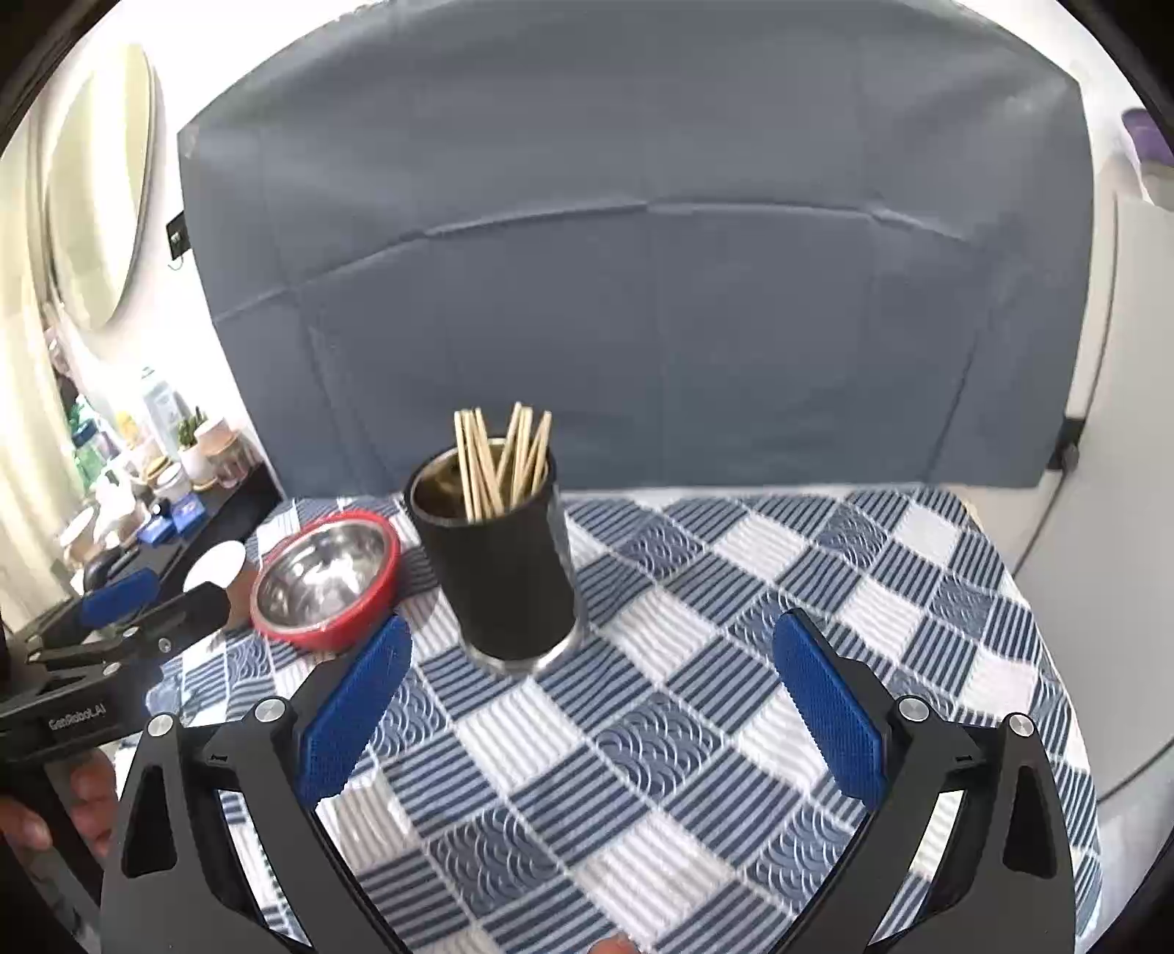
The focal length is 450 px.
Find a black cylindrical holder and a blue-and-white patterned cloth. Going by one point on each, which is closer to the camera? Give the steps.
Black cylindrical holder: at (503, 571), depth ~ 28.9 cm
Blue-and-white patterned cloth: at (650, 789), depth ~ 25.7 cm
Depths: 25.7 < 28.9
Closer: blue-and-white patterned cloth
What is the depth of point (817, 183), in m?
0.28
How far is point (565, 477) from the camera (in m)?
0.52
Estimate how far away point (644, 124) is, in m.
0.28
